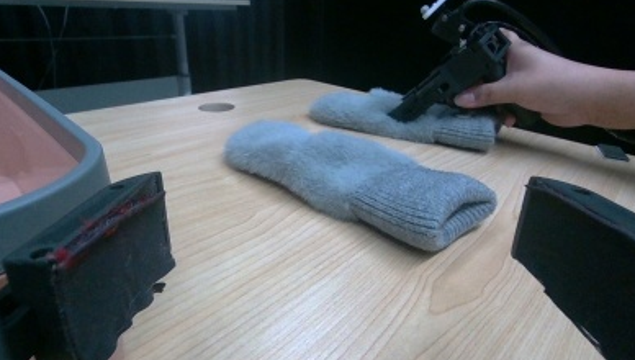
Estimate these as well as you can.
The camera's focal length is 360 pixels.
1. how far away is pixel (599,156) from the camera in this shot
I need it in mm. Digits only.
392
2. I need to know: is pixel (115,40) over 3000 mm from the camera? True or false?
False
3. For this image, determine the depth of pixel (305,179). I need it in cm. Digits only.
26.0
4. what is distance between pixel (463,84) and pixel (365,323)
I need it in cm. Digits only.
28.0
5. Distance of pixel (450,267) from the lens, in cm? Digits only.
20.8
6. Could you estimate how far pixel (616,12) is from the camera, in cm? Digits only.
50.0
